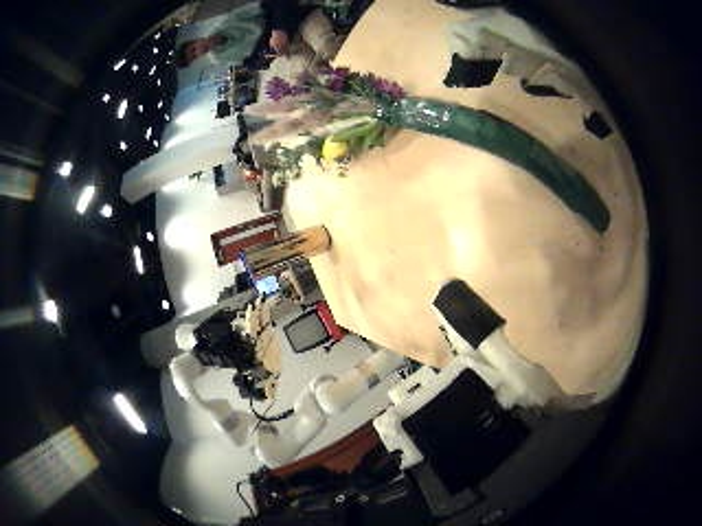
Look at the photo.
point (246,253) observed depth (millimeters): 458
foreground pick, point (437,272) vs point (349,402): point (437,272)
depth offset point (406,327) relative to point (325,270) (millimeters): -336
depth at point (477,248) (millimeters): 188
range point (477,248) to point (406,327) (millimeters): 264
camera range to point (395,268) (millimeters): 344
